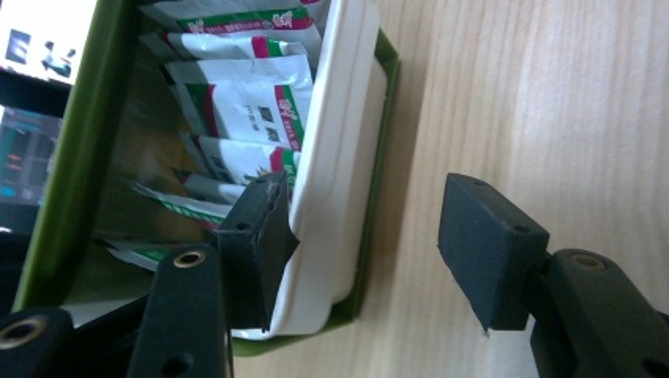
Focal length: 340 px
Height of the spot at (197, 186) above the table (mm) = 80
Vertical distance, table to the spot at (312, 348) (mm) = 0
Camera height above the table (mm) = 114
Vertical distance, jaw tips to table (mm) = 44
